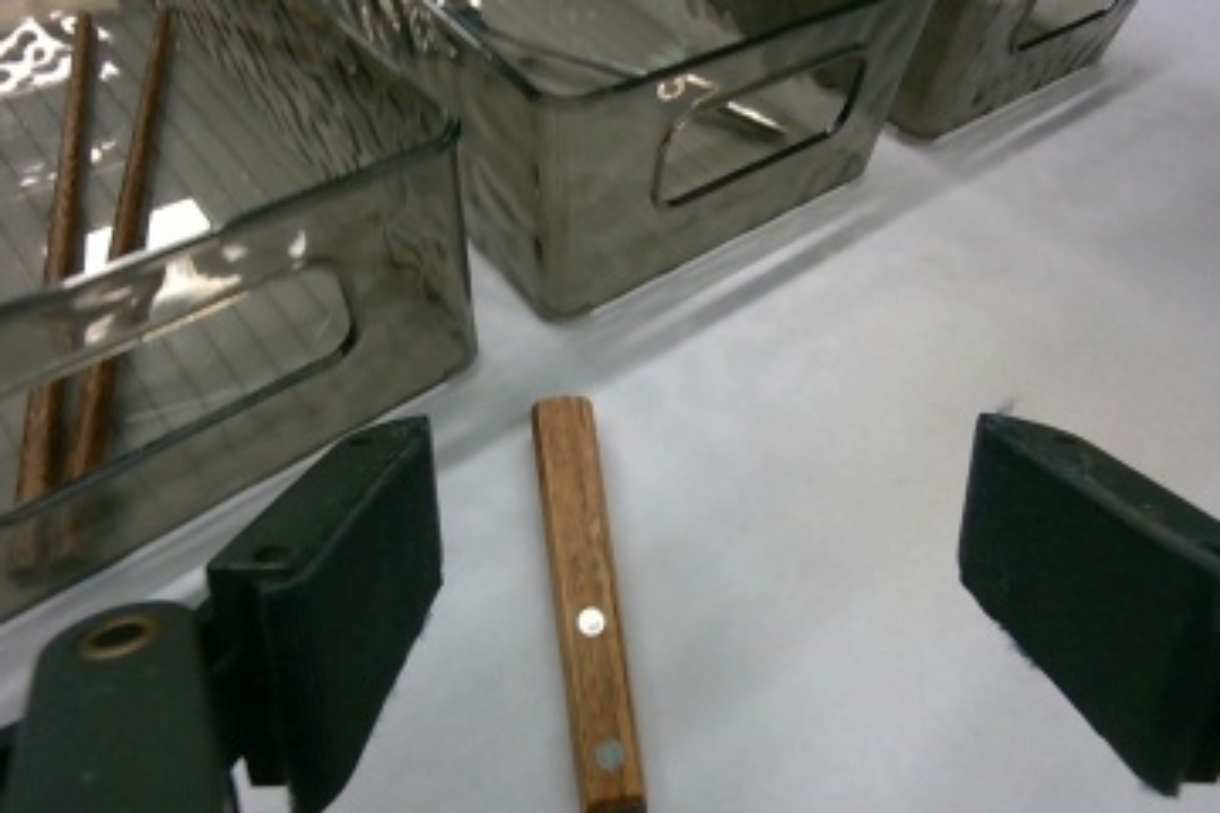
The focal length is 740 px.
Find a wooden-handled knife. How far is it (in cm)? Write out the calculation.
Pixel: (587, 594)
Edges: (557, 610), (614, 602)
Size in the image = √((614 − 557)² + (610 − 602)²) = 58 px
Actual size ≈ 1.3 cm
Depth = focal length × actual size ÷ size in the image = 740 × 1.3 ÷ 58 = 16.6 cm
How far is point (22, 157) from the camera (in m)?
0.25
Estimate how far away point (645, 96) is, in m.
0.18
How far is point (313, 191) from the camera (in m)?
0.14
